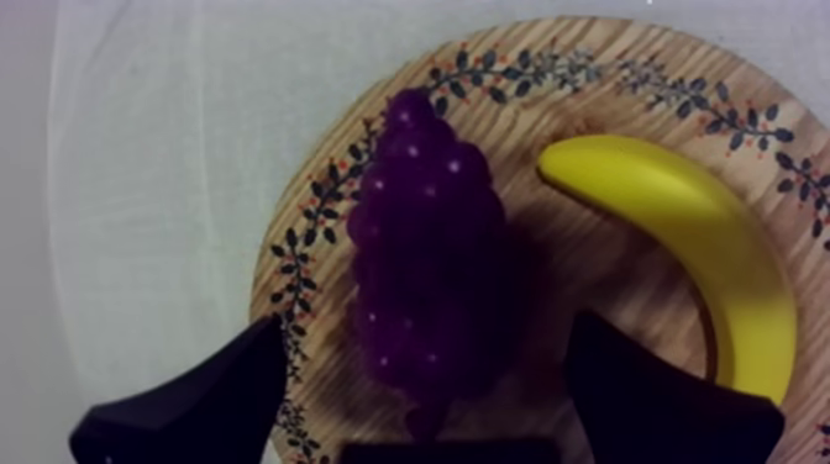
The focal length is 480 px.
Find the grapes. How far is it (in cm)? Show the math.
Position in the image: (426, 253)
Opposite edges: (352, 265), (505, 261)
Apparent span = sqrt((505 - 352)^2 + (265 - 261)^2) = 153 px
Physical span ≈ 5.6 cm
Distance = focal length * physical span / apparent span = 480 * 5.6 / 153 = 17.6 cm
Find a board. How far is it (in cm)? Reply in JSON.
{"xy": [616, 70], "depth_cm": 17.0}
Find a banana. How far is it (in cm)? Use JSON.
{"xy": [710, 253], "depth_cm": 14.2}
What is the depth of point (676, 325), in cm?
18.1
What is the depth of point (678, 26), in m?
0.168
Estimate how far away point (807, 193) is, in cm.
14.7
